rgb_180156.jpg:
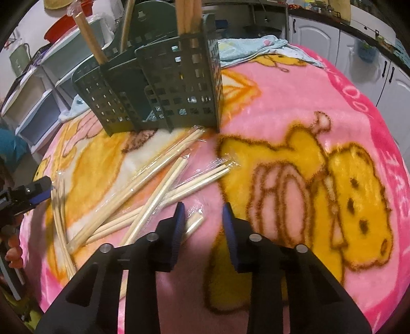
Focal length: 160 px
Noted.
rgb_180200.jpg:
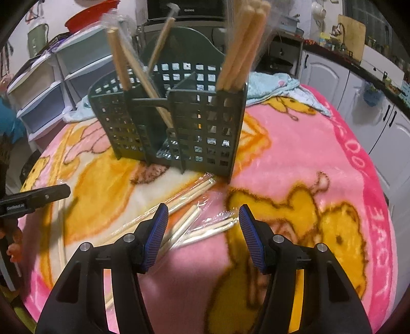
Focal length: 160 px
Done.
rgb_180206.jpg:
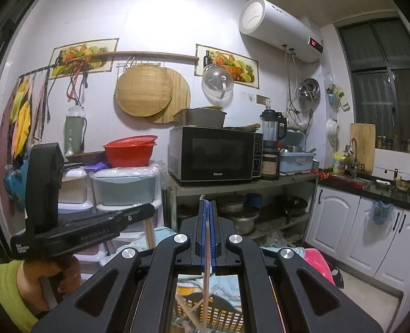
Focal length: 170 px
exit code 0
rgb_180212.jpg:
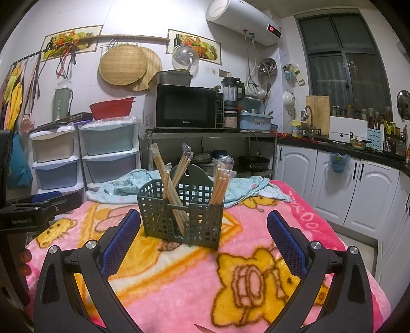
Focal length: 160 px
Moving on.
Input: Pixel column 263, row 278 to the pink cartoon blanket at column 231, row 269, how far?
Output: 6.2 cm
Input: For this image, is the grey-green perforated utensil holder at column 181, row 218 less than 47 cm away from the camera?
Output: Yes
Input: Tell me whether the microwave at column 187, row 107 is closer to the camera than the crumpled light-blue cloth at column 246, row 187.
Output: No
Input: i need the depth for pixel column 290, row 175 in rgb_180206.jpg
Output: 108.7 cm
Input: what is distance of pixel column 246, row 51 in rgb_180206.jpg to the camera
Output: 116.4 cm
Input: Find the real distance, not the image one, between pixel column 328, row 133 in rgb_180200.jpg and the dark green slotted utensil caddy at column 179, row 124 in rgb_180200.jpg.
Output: 29.6 cm
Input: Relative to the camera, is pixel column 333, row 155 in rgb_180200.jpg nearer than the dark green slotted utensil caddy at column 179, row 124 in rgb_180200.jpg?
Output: No
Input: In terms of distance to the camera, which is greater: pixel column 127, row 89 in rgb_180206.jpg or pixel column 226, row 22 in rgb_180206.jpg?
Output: Pixel column 226, row 22 in rgb_180206.jpg
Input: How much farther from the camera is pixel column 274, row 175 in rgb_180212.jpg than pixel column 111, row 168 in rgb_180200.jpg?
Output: 125.9 cm
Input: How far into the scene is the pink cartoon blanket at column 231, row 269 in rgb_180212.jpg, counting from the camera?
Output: 23.9 cm
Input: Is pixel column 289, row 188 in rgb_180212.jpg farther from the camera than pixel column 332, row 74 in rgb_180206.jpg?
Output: No
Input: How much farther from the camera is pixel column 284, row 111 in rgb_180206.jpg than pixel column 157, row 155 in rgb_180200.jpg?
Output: 118.9 cm
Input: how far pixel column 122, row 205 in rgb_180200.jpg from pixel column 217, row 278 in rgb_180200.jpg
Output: 13.0 cm
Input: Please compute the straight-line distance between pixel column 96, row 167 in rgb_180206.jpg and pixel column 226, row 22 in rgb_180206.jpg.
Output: 151.1 cm
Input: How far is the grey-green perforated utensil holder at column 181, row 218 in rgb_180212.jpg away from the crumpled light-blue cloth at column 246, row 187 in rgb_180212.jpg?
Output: 34.2 cm
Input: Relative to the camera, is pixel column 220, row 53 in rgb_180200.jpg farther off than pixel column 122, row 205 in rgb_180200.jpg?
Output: No
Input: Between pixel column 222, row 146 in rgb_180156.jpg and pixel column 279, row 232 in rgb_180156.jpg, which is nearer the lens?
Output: Pixel column 279, row 232 in rgb_180156.jpg
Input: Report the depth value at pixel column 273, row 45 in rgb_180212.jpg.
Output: 136.7 cm
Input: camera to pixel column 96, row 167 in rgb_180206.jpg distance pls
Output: 64.9 cm
